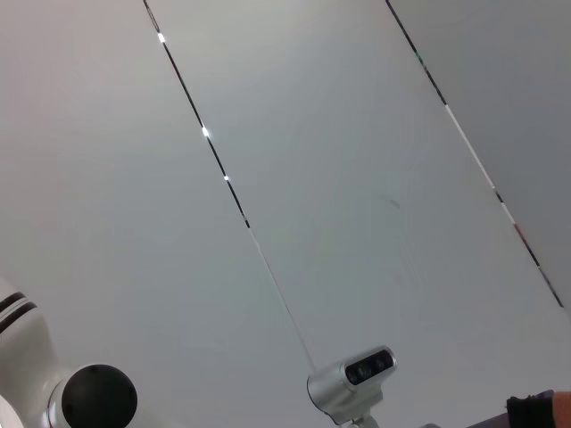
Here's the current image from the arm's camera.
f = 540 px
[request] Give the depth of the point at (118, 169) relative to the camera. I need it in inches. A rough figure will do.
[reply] 35 inches.
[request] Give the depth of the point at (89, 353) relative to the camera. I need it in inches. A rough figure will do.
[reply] 32 inches.
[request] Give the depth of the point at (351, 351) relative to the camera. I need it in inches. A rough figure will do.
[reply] 33 inches.
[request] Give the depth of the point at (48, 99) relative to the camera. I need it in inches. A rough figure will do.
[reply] 35 inches.
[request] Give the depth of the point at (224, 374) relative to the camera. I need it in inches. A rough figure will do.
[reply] 32 inches.
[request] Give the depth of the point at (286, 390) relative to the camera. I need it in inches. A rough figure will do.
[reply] 32 inches.
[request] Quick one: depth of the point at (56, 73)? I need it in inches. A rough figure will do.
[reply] 36 inches.
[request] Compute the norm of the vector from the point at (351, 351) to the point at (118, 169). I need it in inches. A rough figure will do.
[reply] 19 inches.
